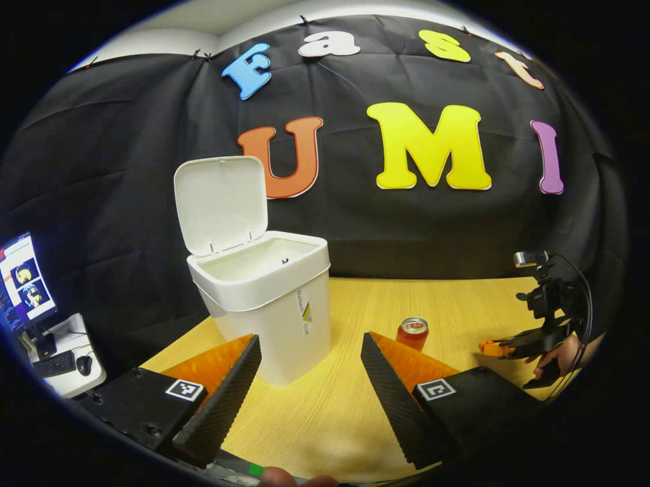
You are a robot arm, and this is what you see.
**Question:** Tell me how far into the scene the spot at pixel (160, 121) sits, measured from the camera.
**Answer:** 55 cm, roughly.

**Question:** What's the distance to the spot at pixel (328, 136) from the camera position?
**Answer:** The spot at pixel (328, 136) sits about 58 cm away.

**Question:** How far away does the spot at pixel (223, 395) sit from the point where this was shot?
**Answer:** Roughly 6 cm from the viewpoint.

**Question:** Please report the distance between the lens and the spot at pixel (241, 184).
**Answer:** Looks like 39 cm.

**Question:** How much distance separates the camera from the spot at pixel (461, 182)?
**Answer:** The spot at pixel (461, 182) sits about 51 cm away.

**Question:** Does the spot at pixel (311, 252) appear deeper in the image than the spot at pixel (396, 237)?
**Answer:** no

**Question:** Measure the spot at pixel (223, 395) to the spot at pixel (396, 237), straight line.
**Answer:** That's roughly 62 cm.

